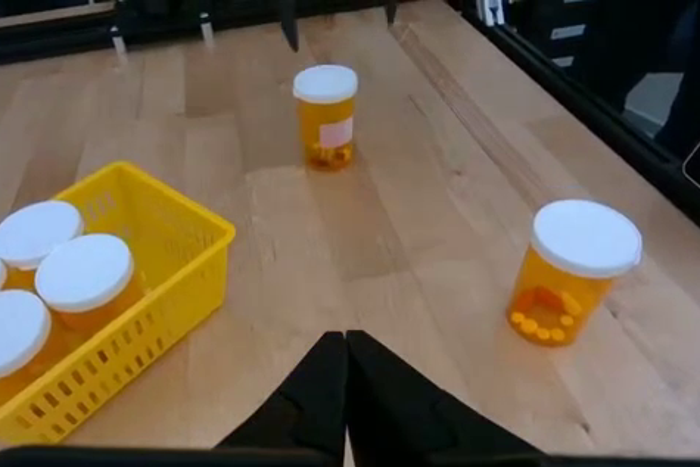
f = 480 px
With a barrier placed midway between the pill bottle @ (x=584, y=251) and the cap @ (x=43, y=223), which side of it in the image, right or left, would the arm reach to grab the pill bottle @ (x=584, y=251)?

right

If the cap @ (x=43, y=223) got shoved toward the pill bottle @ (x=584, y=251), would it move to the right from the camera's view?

yes

